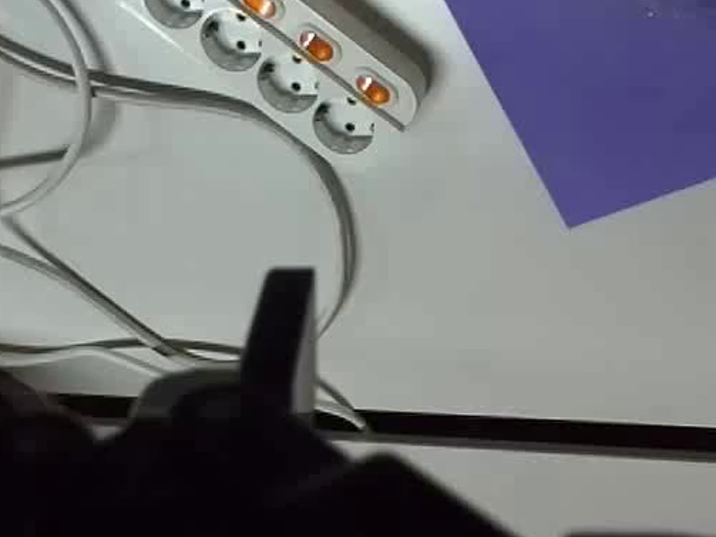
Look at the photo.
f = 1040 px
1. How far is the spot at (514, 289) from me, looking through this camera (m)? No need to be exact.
~0.73 meters.
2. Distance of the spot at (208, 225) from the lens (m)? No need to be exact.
~0.76 meters.
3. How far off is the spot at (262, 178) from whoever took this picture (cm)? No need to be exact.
~72 centimeters.
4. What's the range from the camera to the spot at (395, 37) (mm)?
~644 millimeters.
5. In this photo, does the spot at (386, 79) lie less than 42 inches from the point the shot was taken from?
Yep.
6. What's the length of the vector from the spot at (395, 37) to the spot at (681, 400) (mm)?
~336 millimeters.
